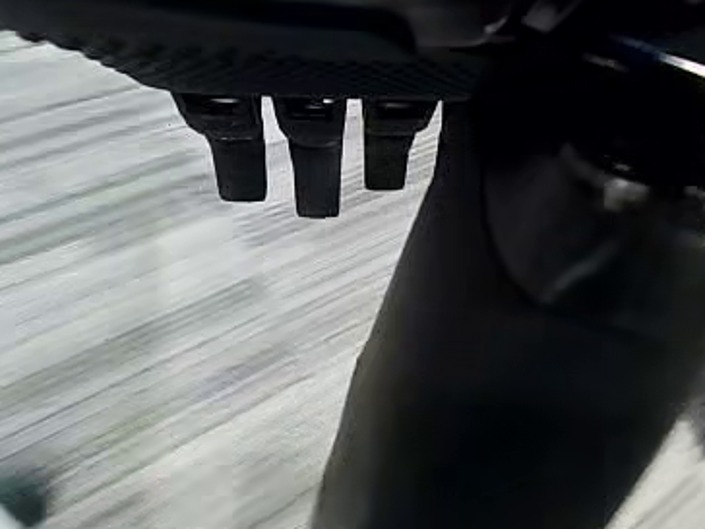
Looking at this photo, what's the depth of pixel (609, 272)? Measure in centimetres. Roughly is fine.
6 cm.
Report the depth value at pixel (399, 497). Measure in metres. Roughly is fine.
0.09 m.
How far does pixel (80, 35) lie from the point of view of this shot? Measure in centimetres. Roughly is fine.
6 cm.
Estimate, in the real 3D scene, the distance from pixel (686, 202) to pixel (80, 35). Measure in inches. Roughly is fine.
3 in.
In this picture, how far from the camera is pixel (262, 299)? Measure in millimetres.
622 mm.
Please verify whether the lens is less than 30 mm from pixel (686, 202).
No.
